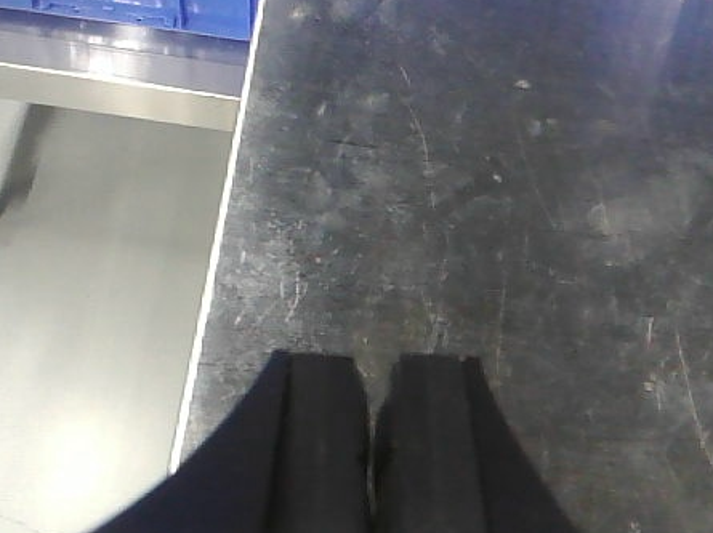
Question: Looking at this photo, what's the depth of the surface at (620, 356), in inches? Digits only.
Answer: 9.5

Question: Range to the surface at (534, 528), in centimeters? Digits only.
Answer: 8.2

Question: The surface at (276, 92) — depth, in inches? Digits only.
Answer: 10.5

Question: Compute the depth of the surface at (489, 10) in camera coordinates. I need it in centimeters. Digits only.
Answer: 29.1

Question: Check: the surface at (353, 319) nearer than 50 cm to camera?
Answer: yes

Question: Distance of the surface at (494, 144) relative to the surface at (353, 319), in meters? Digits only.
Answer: 0.080

